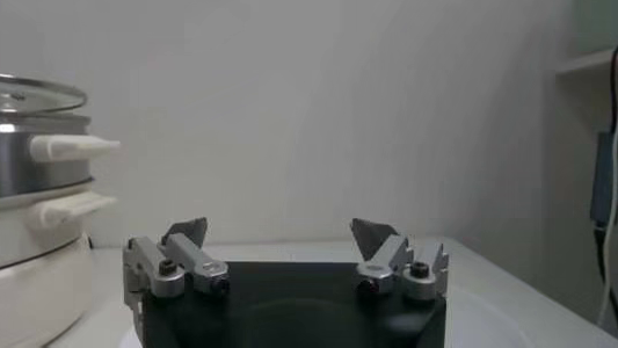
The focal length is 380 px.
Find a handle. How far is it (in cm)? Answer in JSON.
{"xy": [53, 149], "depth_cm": 33.0}
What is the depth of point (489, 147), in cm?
70.3
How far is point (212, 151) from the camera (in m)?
0.696
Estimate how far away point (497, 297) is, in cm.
44.2
